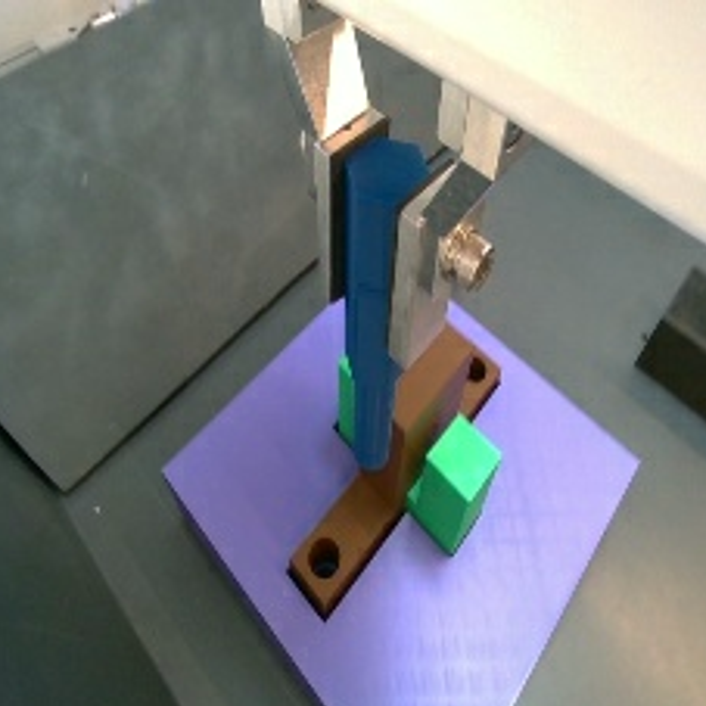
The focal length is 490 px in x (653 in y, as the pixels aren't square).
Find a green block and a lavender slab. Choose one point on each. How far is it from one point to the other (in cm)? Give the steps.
Green block: pixel (449, 492), depth: about 26.5 cm
Lavender slab: pixel (421, 664), depth: about 27.2 cm
Difference in the image plane: about 7.4 cm
Depth difference = 27.2 - 26.5 = 0.7 cm
Straight-line distance = sqrt(difference in the image plane^2 + depth difference^2) = sqrt(7.4^2 + 0.7^2) = 7.4 cm
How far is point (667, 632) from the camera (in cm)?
33.3
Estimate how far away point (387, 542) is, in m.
0.302
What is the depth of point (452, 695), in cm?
26.5
